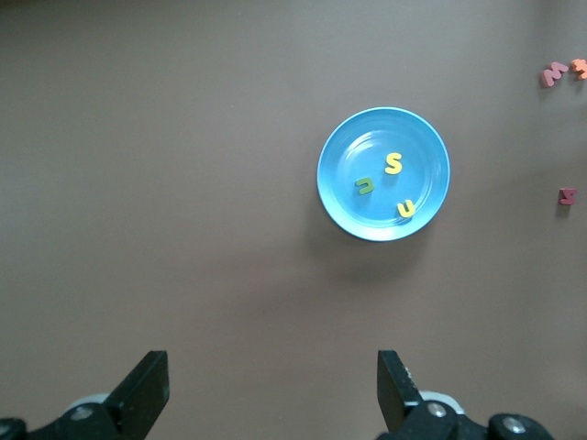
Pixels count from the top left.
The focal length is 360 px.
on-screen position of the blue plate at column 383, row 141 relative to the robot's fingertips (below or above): Above
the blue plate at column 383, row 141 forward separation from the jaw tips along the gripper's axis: 15 inches
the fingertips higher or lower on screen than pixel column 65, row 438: Higher
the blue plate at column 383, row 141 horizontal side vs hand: Right
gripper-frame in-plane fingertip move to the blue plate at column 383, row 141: Right by 6 inches, then up by 6 inches
